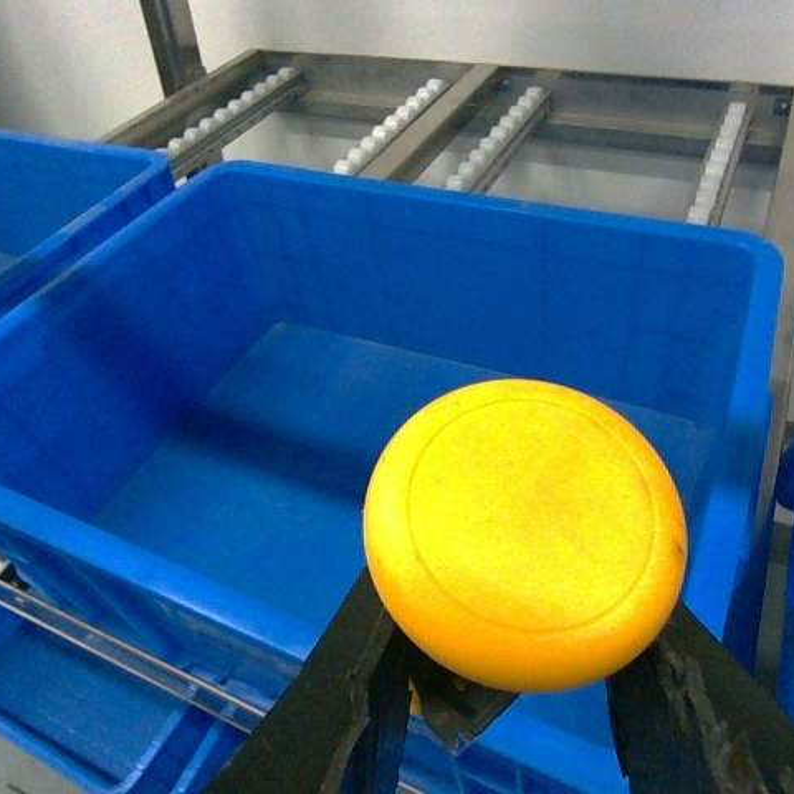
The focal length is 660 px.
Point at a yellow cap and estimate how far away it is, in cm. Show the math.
Location: (525, 521)
Edge pixels: (364, 535), (685, 535)
Span in pixels = 685 - 364 = 321 px
Physical span: about 3.6 cm
Distance = focal length * physical span / span in pixels = 660 * 3.6 / 321 = 7.4 cm
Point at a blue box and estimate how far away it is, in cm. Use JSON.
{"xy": [164, 430], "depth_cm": 54.2}
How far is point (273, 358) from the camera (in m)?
0.598
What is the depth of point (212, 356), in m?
0.570
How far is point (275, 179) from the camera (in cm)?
51.0
